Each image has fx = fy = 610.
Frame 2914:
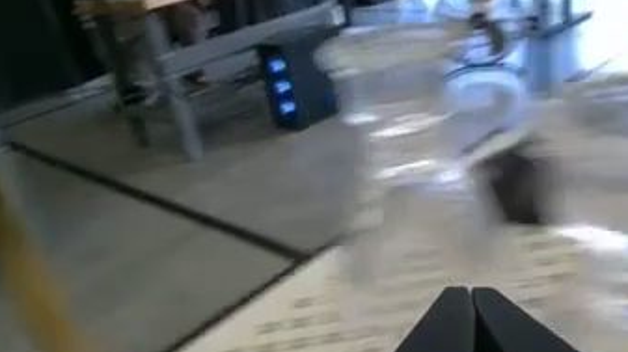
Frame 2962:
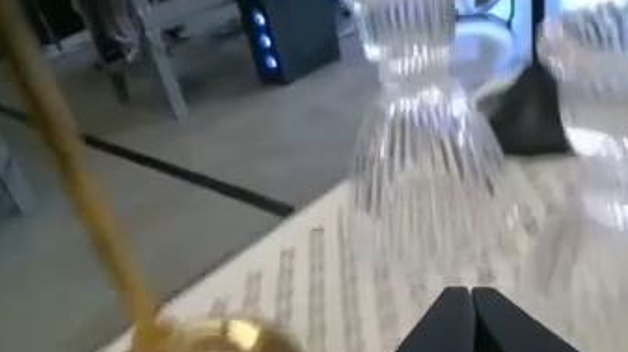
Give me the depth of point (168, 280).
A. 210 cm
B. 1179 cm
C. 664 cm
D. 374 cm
A. 210 cm
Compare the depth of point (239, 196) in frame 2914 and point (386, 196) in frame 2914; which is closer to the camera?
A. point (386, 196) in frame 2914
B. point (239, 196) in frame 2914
A. point (386, 196) in frame 2914
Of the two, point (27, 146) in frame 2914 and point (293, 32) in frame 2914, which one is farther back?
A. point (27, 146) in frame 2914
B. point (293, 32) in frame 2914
A. point (27, 146) in frame 2914
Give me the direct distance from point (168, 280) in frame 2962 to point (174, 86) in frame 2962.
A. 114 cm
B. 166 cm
B. 166 cm
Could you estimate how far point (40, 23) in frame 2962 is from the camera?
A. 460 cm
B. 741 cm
A. 460 cm
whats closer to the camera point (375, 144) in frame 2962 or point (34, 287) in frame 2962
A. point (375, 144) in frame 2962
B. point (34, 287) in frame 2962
A. point (375, 144) in frame 2962
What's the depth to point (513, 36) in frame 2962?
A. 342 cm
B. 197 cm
A. 342 cm
